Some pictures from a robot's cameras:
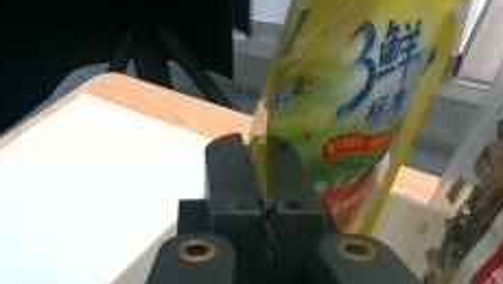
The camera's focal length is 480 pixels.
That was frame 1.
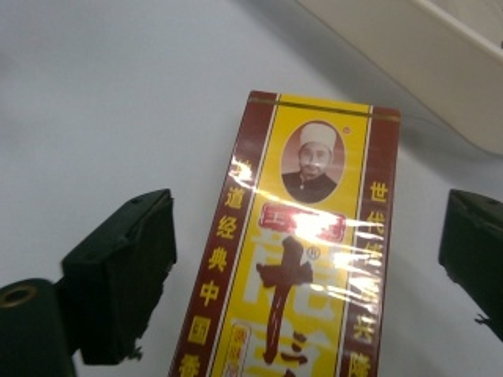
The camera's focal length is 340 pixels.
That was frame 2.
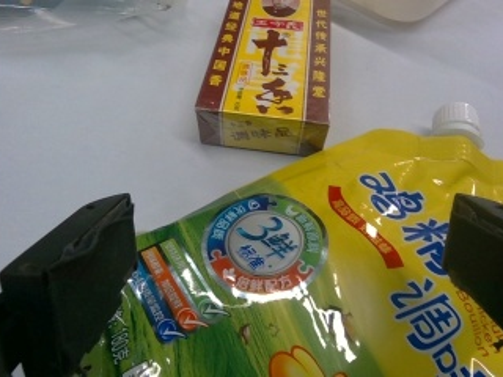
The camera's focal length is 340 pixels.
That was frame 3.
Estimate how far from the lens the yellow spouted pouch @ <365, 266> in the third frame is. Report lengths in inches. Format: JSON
{"value_in": 4.4}
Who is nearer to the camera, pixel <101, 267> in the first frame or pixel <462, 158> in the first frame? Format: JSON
{"value": "pixel <462, 158> in the first frame"}
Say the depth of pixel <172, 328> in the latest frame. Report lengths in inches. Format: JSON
{"value_in": 4.1}
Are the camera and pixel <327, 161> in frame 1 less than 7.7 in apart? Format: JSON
{"value": true}
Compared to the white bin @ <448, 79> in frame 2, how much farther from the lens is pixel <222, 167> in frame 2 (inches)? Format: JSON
{"value_in": 1.2}
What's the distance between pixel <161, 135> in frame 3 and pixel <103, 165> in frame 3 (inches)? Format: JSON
{"value_in": 1.2}
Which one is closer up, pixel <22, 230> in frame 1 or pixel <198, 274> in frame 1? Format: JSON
{"value": "pixel <198, 274> in frame 1"}
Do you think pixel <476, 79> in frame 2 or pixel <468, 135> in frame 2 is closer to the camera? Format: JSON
{"value": "pixel <476, 79> in frame 2"}
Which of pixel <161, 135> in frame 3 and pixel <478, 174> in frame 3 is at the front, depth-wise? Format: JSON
{"value": "pixel <478, 174> in frame 3"}
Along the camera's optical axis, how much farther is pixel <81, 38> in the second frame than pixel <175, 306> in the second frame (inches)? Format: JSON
{"value_in": 2.4}
